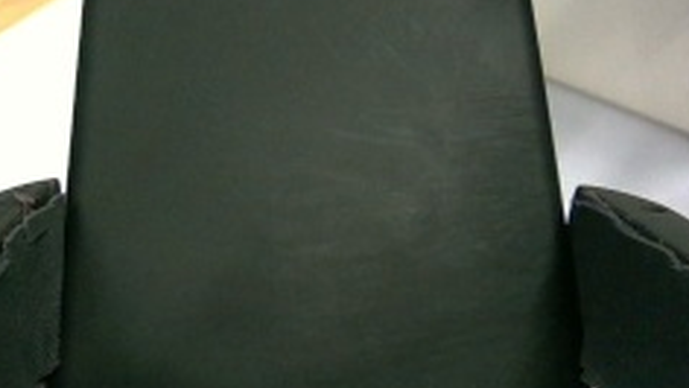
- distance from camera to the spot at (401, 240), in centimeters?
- 9.9 cm.
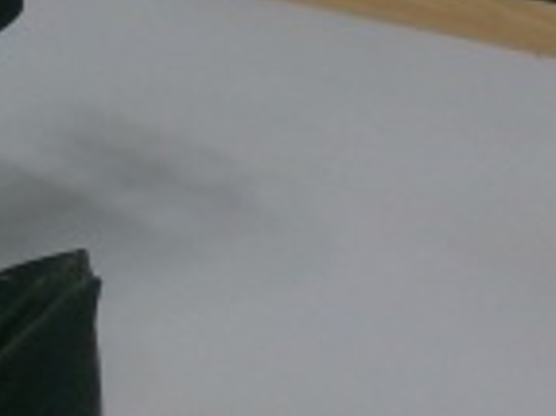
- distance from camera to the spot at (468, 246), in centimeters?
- 33.6 cm.
